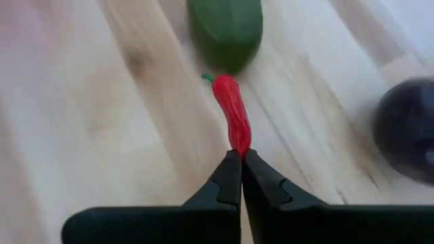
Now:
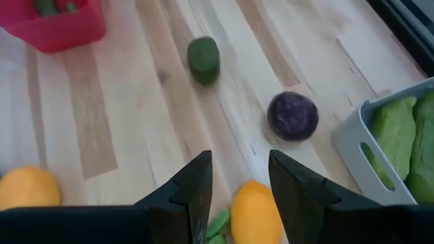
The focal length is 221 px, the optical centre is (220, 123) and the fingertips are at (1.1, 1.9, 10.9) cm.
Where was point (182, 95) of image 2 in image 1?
[181, 97]
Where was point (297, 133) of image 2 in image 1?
out of view
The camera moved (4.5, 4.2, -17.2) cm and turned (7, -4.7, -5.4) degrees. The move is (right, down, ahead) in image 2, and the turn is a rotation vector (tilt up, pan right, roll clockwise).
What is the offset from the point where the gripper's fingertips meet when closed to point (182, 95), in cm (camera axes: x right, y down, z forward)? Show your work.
In image 1: (181, 97)
Lens distortion: small
Without the rotation = (181, 97) rotated by (-7, 4.7, 5.4) degrees = (201, 122)
Parallax in y = 122 - 95 = 27 px
Pixels from centre = 122 - 123 = -1 px
Depth = (focal length * move down - pixels from centre * move ahead) / parallax = (221 * 4.2 - (-1) * (-17.2)) / 27 = (928.2 - 17.2) / 27 = 911 / 27 = 33.7 cm
Right of the camera = (x - centre x) * depth / focal length = (182 - 220) * 33.7 / 221 = -5.8 cm
Down from the camera = (y - centre y) * depth / focal length = (95 - 123) * 33.7 / 221 = -4.3 cm
From the fingertips = (right, down, depth) - fingertips = (-5.8, -4.3, 33.7) - (1.1, 1.9, 10.9) = (-6.9, -6.2, 22.8) cm
Between the fingers? no
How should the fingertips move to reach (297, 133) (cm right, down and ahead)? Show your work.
In image 1: out of view, so can't triangulate
Depth ≈ 27.0 cm
Right of the camera = (x - centre x) * depth / focal length = (297 - 220) * 27.0 / 221 = 9.4 cm
Down from the camera = (y - centre y) * depth / focal length = (133 - 123) * 27.0 / 221 = 1.2 cm
From the fingertips = (right, down, depth) - fingertips = (9.4, 1.2, 27.0) - (1.1, 1.9, 10.9) = (8.3, -0.7, 16.1) cm
Between the fingers? no
